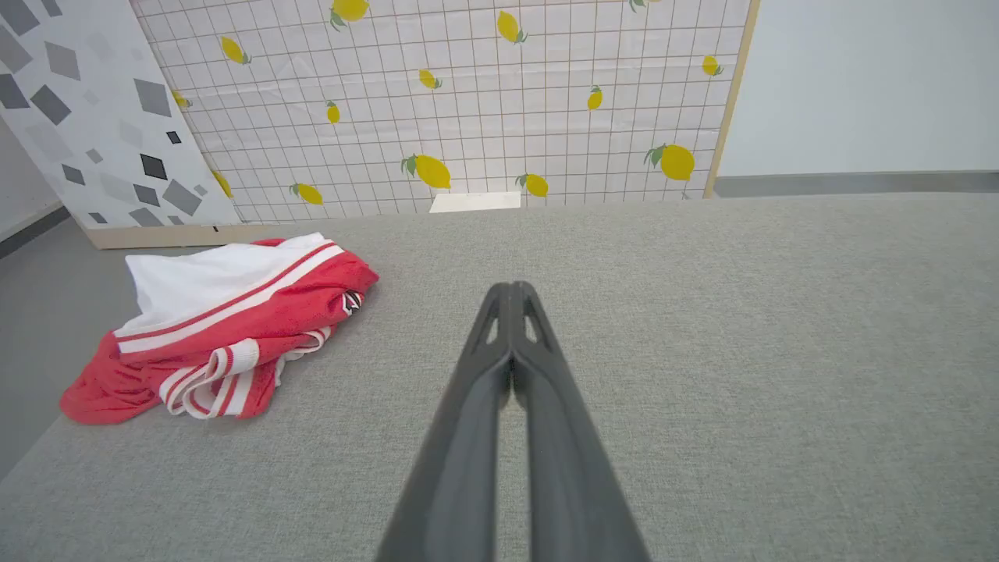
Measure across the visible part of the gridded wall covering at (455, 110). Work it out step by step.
Physical size ≈ 123.3 cm
Edge pixels: (184, 110), (723, 110)
Size in pixels = 723 − 184 = 539 px
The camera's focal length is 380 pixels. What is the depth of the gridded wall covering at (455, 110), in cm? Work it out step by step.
Distance = focal length × physical size / size in pixels = 380 × 123.3 / 539 = 86.9 cm
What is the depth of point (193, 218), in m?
1.061
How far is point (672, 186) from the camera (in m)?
0.938
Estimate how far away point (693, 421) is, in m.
0.215
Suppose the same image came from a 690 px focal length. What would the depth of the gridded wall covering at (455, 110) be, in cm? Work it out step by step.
Distance = focal length × physical size / size in pixels = 690 × 123.3 / 539 = 157.8 cm
